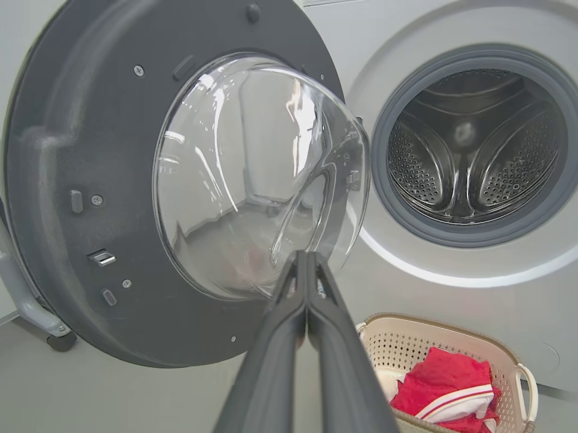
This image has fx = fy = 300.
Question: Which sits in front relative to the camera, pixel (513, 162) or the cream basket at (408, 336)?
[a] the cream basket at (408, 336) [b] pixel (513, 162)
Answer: [b] pixel (513, 162)

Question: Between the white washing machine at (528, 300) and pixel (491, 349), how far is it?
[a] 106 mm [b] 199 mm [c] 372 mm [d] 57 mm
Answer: [a] 106 mm

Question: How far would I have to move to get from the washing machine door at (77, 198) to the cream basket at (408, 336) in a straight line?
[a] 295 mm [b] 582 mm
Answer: [b] 582 mm

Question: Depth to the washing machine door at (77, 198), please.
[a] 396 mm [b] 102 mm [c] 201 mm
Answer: [c] 201 mm

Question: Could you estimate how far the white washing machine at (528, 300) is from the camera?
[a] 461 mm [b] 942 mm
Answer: [a] 461 mm

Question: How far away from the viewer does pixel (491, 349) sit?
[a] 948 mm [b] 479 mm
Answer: [b] 479 mm

